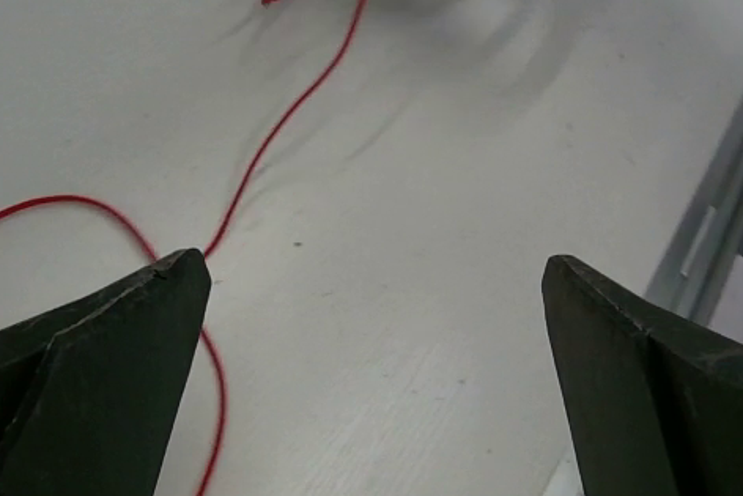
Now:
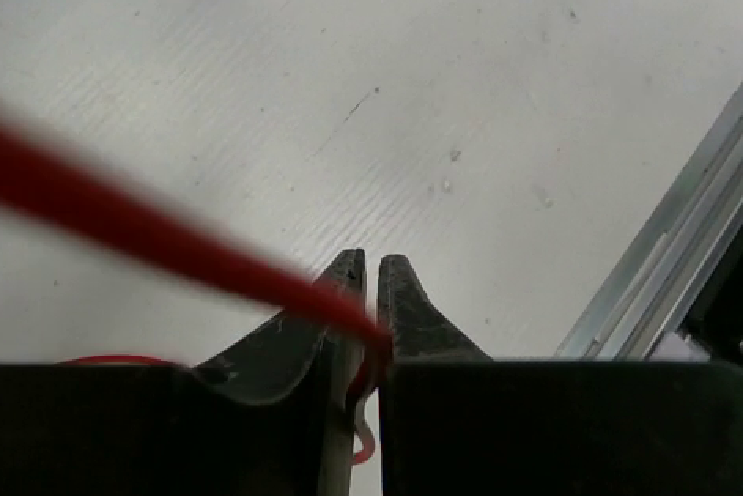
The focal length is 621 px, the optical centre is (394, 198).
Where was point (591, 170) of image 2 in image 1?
[654, 153]
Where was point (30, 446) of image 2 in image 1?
on the gripper
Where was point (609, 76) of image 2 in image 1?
[652, 99]
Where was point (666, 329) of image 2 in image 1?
[734, 265]
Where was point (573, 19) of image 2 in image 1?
[622, 66]
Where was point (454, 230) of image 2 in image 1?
[575, 178]
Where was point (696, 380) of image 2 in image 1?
on the gripper
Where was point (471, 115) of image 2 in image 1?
[572, 112]
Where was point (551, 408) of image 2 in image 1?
on the gripper
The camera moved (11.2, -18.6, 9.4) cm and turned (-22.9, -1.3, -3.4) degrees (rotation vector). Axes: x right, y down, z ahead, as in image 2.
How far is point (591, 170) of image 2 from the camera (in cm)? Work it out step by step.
Same point in image 1: (654, 153)
Lens distortion: small
Without the rotation = (654, 153) rotated by (22.9, 1.3, 3.4) degrees = (712, -102)
Disparity in y = -102 - 170 = -272 px
Pixels from centre = -102 - 198 = -300 px
Depth = (focal length × move down - pixels from centre × move ahead) / disparity = (621 × (-18.6) - (-300) × 9.4) / (-272) = (-11550.6 - (-2820)) / (-272) = -8730.6 / (-272) = 32.1 cm
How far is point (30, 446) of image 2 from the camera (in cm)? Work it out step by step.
Same point in image 1: it moves with the camera, so can't triangulate
Depth ≈ 3.2 cm
